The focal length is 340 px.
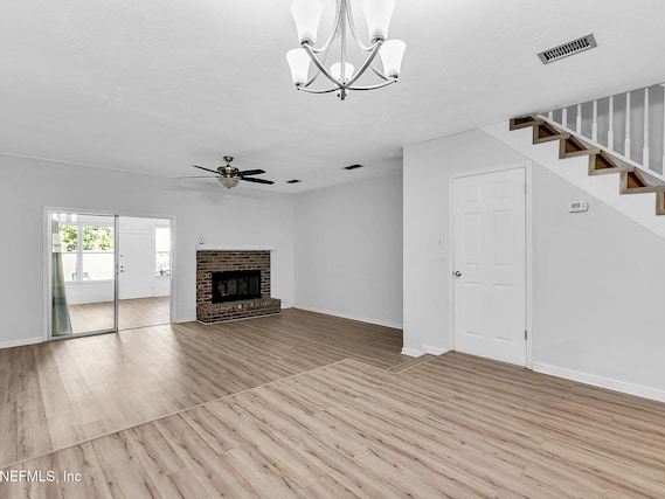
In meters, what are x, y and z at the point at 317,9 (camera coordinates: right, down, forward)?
(-0.07, -1.11, 1.56)

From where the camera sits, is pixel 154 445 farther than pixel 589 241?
No

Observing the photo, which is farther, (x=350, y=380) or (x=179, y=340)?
(x=179, y=340)

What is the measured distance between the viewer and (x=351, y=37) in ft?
7.28

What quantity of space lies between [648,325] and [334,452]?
2.82m

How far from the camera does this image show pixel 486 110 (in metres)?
3.38

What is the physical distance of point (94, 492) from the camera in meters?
1.77

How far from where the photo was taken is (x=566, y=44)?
230cm

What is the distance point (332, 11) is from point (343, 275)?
18.2 ft

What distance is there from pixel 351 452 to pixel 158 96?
324 cm

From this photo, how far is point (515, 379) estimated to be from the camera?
3306mm

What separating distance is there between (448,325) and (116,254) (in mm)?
5501

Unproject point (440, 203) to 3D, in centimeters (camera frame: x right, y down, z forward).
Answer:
(132, -56, 420)

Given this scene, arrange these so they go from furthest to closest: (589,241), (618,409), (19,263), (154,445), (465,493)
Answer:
(19,263), (589,241), (618,409), (154,445), (465,493)

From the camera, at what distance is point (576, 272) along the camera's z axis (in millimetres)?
3254

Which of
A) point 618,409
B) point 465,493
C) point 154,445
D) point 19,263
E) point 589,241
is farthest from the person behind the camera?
point 19,263

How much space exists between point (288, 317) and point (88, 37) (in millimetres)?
5655

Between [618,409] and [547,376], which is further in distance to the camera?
[547,376]

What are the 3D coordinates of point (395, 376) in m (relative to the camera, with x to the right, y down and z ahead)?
(0.62, 1.25, 3.35)

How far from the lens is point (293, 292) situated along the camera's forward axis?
828cm

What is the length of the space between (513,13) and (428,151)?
2328 mm

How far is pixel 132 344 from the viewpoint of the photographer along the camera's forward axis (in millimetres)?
5023

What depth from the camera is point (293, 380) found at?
10.9 feet
